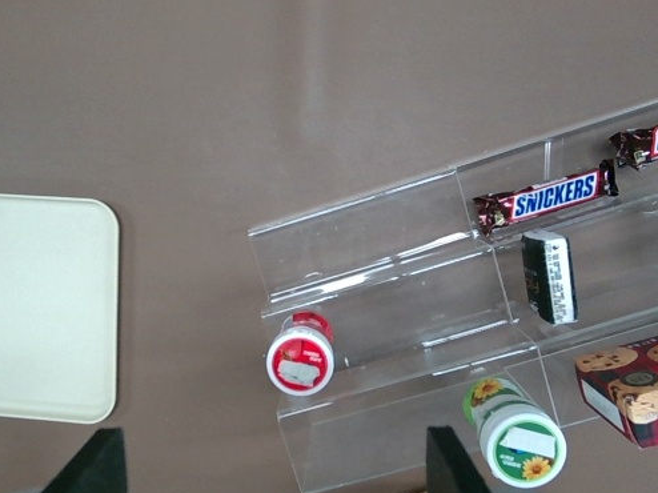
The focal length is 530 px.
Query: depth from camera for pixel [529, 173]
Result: Approximately 562mm
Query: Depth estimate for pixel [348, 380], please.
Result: Approximately 572mm
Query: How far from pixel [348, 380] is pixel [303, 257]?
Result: Approximately 142mm
